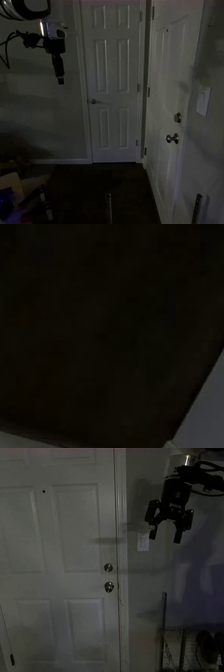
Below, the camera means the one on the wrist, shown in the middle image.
### What's the distance to point (71, 361) from the camera position? Reply in plain English.
Seen from the camera, point (71, 361) lies at a depth of 1.75 metres.

### How far does point (25, 283) sit from point (185, 280)? Reply in plain English.
A straight line from point (185, 280) to point (25, 283) would be 0.51 metres long.

### Estimate depth: point (174, 244). Reply in plain English.
The z-distance from the camera to point (174, 244) is 1.76 metres.

### Distance from camera: which is greater, point (201, 433) or point (25, 283)? Reply in plain English.
Out of point (201, 433) and point (25, 283), the one further from the camera is point (201, 433).

### Give the depth of point (94, 252) relative to the camera. Reply in plain English.
The z-distance from the camera to point (94, 252) is 1.66 metres.

### Taking depth into account, what's the distance between point (208, 226) and point (174, 244)? Reply in plain English.
The actual distance between point (208, 226) and point (174, 244) is close to 0.11 metres.

### What distance is there between point (201, 433) and point (94, 252)? Reply in plain English.
A straight line from point (201, 433) to point (94, 252) would be 0.70 metres long.

### How far is point (185, 280) from me, looking through this camera? Reply in plain English.
The photo places point (185, 280) at a depth of 1.82 metres.

